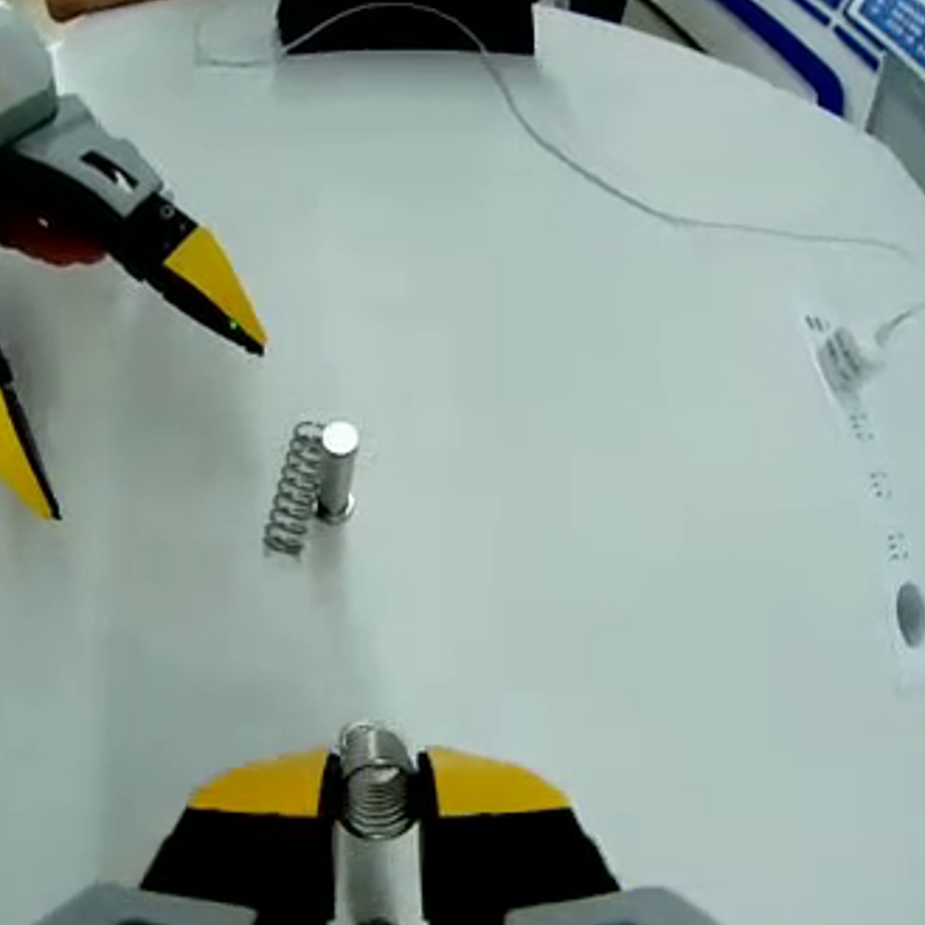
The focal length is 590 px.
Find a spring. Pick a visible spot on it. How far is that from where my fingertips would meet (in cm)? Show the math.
Where the fingertips would meet: pixel (396, 741), depth ~ 12.5 cm
Spring: pixel (296, 493), depth ~ 23.3 cm
Ahead = object depth - fingertip depth = 23.3 - 12.5 = 10.8 cm
Right of the fingertips ~ -3.7 cm
Down from the fingertips ~ -5.3 cm
Distance = sqrt(ahead**2 + right**2 + down**2) = sqrt(10.8**2 + (-3.7)**2 + (-5.3)**2) = 12.6 cm
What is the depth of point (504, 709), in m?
0.209
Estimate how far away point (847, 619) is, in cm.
24.0
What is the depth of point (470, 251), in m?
0.305
